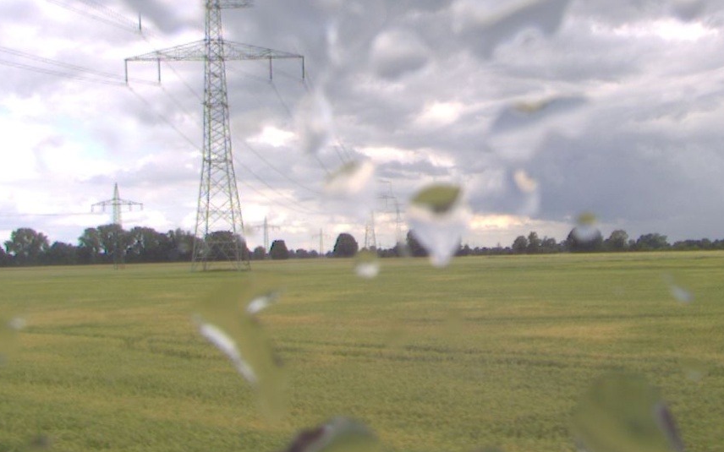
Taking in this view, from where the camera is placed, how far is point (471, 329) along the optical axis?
2899 cm

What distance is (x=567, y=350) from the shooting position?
71.5 feet

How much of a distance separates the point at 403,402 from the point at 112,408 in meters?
4.99

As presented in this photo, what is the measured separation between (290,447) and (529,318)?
24.8m

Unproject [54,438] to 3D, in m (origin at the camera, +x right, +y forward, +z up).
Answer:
(-4.06, 11.37, -2.74)

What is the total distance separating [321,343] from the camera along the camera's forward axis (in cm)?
2608

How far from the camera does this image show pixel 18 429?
41.6 feet

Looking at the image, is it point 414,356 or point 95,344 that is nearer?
point 414,356

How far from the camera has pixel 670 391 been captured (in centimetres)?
1492

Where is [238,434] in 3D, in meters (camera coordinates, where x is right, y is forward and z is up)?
(-1.73, 11.82, -2.85)

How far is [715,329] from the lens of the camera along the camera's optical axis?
87.2 feet

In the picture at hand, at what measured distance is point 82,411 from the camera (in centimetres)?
1431

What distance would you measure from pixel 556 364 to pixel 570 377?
246cm

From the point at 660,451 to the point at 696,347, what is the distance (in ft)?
42.2

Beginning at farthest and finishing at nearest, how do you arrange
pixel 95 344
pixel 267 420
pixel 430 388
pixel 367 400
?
pixel 95 344 → pixel 430 388 → pixel 367 400 → pixel 267 420

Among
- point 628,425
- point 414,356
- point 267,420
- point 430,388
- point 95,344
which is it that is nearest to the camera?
point 628,425

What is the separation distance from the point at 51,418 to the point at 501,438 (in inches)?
278

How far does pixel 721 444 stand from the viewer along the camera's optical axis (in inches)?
419

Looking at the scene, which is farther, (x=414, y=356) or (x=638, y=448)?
(x=414, y=356)

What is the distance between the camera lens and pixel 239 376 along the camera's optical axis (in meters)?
18.6

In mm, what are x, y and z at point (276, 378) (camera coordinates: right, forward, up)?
(-1802, 17891, -3133)

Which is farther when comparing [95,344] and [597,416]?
[95,344]

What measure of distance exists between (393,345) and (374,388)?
8.20m
